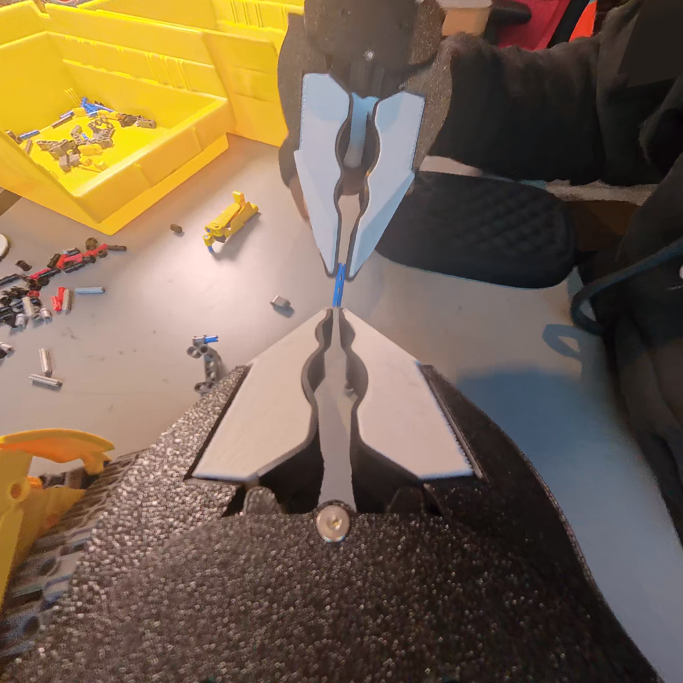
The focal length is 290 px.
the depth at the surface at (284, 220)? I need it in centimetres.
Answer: 29.7 centimetres
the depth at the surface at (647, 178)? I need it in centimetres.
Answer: 26.6 centimetres
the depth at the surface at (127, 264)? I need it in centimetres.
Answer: 27.0 centimetres
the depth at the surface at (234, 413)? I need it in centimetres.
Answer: 7.9 centimetres
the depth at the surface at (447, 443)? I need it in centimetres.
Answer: 7.1 centimetres
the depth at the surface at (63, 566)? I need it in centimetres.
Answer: 9.4 centimetres
